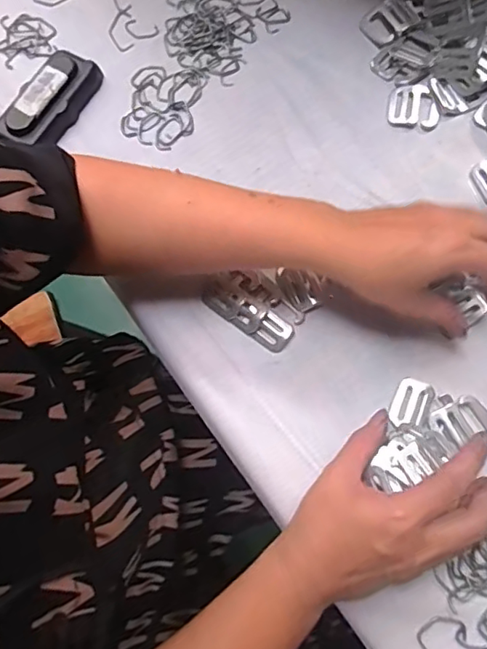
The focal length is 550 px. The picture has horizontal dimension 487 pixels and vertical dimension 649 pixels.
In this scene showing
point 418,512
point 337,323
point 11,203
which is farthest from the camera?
point 337,323

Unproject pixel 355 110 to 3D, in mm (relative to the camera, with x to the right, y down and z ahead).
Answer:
(99, -188, 464)

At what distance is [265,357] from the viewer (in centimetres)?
42.6

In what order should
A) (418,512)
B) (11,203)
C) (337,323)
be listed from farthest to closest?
(337,323)
(418,512)
(11,203)

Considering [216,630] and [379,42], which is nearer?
[216,630]

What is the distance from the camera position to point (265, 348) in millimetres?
427

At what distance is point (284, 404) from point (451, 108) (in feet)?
0.958

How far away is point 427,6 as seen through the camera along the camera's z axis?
467 millimetres

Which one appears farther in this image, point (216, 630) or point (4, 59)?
point (4, 59)

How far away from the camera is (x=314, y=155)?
460 mm

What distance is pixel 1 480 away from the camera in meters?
0.263

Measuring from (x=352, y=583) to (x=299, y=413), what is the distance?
112mm

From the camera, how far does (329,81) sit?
47.1cm

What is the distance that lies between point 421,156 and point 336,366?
194 millimetres

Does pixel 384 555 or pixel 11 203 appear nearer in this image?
pixel 11 203

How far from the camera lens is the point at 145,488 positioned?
17.48 inches

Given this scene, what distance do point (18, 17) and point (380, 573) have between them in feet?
1.822

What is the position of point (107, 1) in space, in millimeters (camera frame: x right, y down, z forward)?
(-132, -313, 502)

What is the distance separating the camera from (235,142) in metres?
0.464

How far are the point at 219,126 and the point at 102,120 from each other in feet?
0.343

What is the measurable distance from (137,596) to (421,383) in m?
0.284

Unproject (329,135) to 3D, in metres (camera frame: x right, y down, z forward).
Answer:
(0.075, -0.165, 0.462)

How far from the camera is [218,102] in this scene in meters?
0.475
